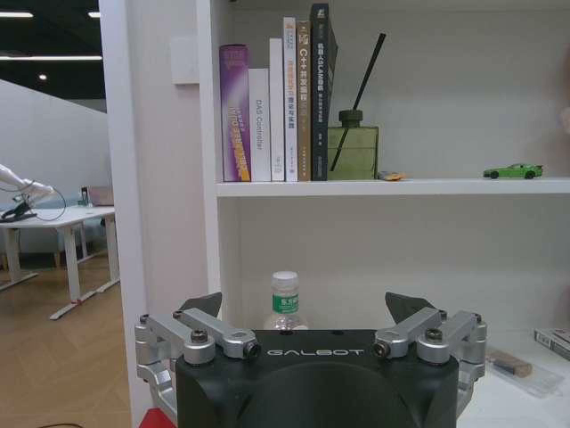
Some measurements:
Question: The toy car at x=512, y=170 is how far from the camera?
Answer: 56 centimetres

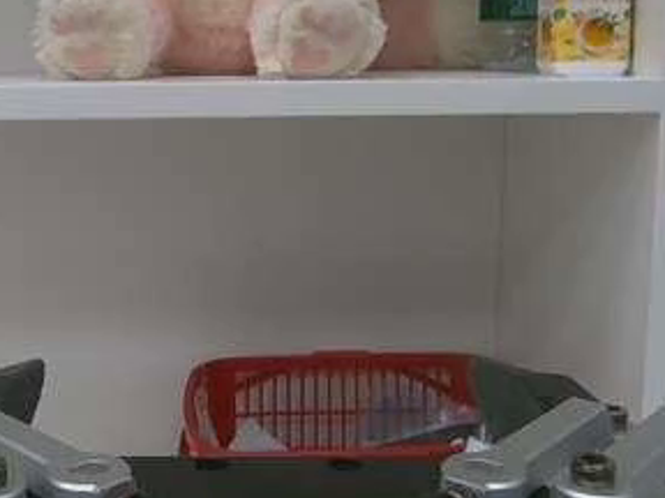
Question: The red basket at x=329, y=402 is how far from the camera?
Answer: 75 centimetres

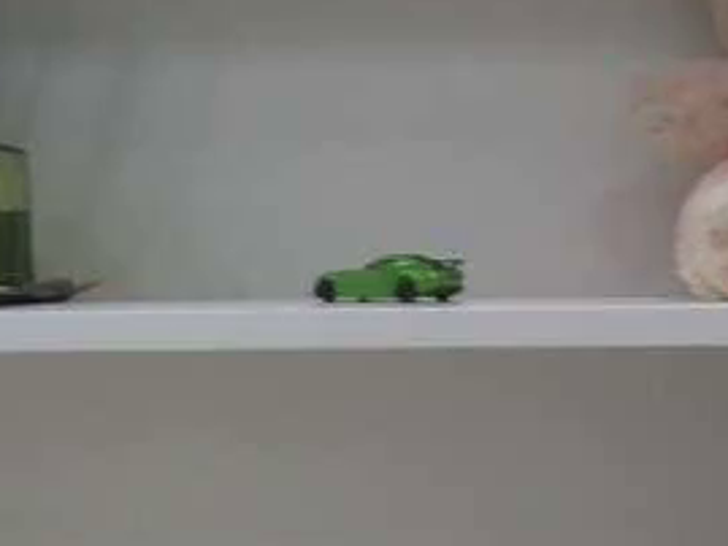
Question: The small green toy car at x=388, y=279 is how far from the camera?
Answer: 55 centimetres

